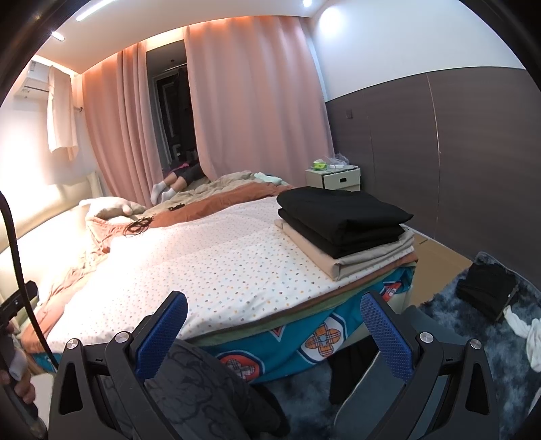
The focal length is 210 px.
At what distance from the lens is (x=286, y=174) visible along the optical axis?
78.67 inches

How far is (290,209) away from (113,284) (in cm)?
76.0

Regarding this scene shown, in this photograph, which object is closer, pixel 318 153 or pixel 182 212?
pixel 182 212

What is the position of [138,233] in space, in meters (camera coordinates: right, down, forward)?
(-0.829, 0.006, 1.094)

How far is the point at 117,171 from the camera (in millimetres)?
1587

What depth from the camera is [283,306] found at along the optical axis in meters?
0.442

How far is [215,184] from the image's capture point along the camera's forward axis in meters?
1.617

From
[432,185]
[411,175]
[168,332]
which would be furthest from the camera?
[411,175]

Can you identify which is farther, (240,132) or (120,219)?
(240,132)

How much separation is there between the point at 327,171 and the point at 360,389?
5.618ft

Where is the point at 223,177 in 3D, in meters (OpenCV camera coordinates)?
(-0.404, -0.451, 1.624)

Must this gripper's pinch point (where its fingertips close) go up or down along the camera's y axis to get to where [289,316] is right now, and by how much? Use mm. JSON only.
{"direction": "down", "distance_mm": 173}

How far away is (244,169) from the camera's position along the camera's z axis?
1.947 meters

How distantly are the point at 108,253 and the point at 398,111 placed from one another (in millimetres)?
2174

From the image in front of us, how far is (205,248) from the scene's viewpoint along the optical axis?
79.0 cm

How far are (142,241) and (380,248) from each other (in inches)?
46.25

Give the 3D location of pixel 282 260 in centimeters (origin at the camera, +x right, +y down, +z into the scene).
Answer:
(2.7, 7.7, 57.8)

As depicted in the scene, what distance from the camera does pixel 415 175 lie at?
46.43 inches

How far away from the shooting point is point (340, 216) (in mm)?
443

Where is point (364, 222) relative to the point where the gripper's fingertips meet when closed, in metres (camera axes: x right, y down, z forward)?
(0.205, -0.059, 0.311)

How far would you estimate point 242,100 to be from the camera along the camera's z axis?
167.5cm

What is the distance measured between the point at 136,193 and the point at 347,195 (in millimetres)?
1947

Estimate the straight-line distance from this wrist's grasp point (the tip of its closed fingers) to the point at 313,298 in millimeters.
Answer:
360

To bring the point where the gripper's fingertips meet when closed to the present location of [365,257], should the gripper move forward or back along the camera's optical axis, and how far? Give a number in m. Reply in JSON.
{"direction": "forward", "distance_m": 0.347}

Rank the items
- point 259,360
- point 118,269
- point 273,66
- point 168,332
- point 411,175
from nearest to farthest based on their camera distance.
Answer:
point 168,332, point 259,360, point 118,269, point 411,175, point 273,66

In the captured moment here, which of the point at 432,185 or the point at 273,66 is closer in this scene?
the point at 432,185

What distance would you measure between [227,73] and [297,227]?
1849mm
